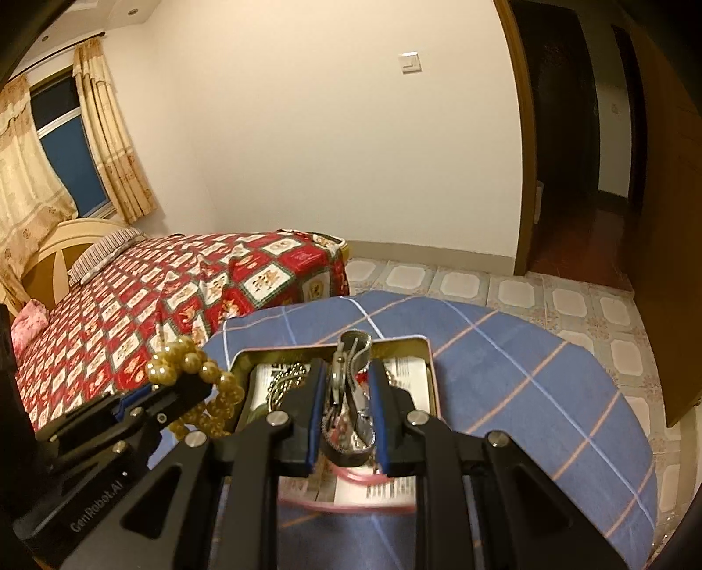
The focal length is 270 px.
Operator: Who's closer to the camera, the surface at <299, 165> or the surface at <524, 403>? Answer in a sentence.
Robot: It looks like the surface at <524, 403> is nearer.
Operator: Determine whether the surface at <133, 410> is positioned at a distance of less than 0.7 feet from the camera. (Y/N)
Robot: Y
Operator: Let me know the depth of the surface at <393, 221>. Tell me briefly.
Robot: Roughly 5 feet from the viewpoint.
